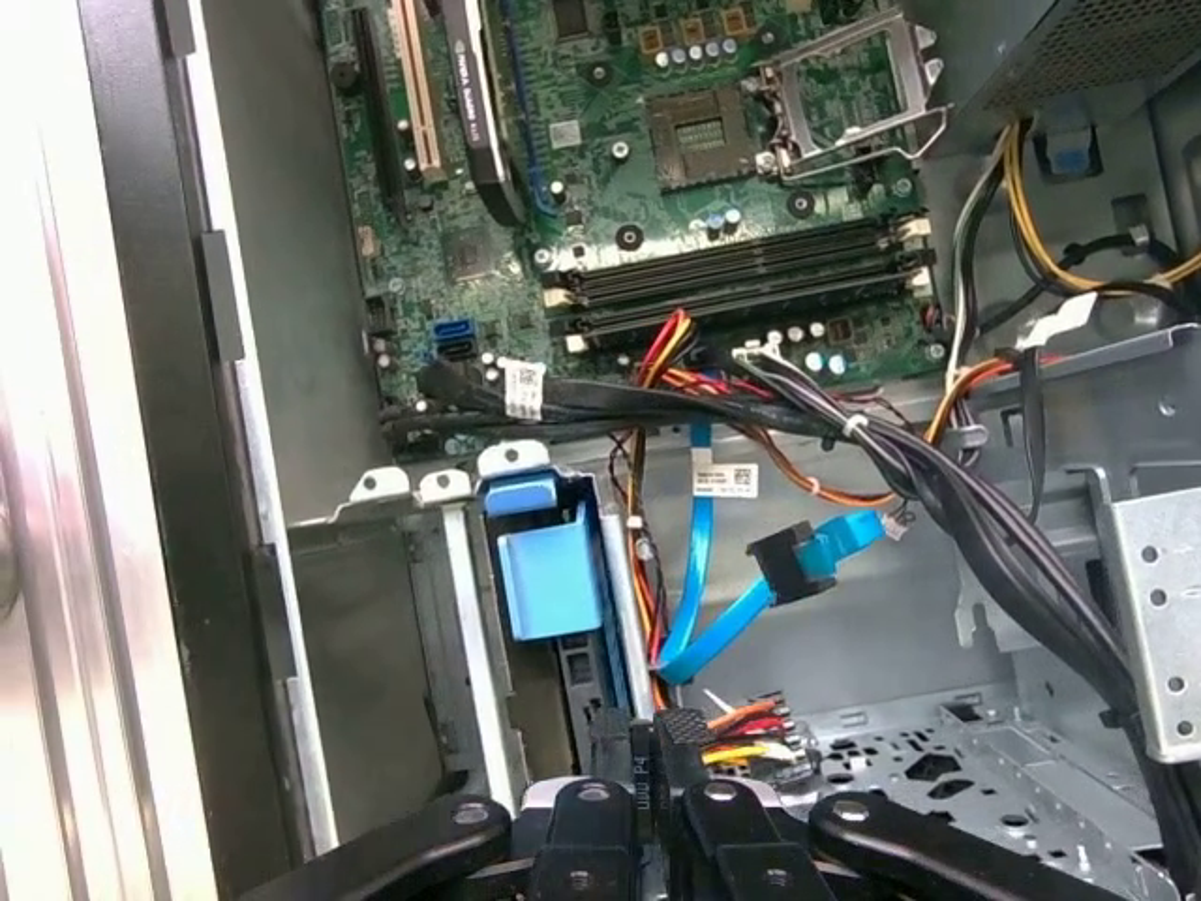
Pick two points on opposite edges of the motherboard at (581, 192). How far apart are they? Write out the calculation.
Actual size ~ 24.6 cm
Edges: (352, 203), (916, 177)
Size in the image = sqrt((916 - 352)**2 + (203 - 177)**2) = 565 px
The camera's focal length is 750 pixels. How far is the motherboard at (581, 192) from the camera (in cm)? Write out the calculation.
Distance = focal length * actual size / size in the image = 750 * 24.6 / 565 = 32.7 cm
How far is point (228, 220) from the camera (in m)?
0.178
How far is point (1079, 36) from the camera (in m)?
0.242
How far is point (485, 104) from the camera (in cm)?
25.8
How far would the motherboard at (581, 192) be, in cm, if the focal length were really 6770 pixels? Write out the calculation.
Distance = focal length * actual size / size in the image = 6770 * 24.6 / 565 = 294.8 cm
